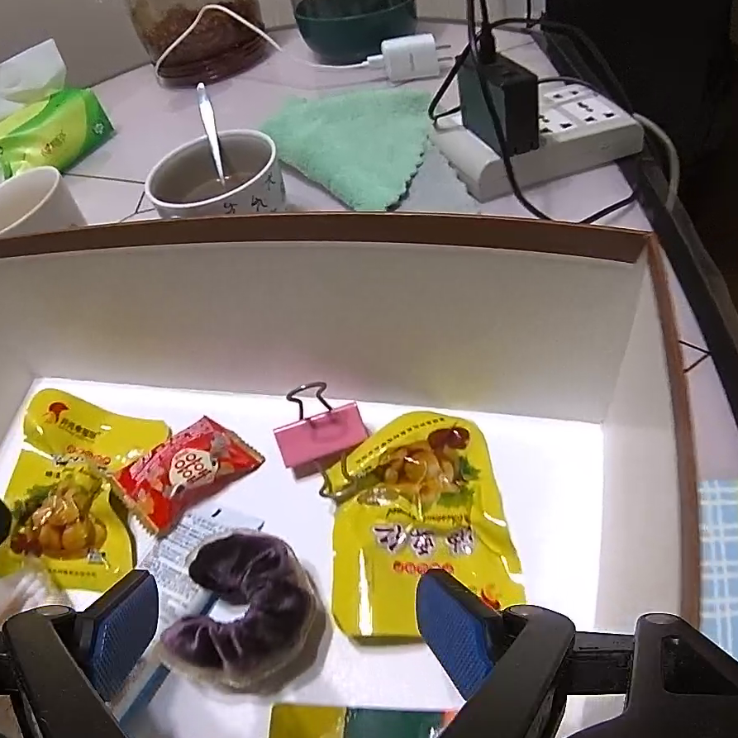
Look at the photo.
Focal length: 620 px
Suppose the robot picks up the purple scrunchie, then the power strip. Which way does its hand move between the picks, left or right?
right
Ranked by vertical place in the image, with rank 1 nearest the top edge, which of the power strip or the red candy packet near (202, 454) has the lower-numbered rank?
the power strip
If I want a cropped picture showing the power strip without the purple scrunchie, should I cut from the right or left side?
left
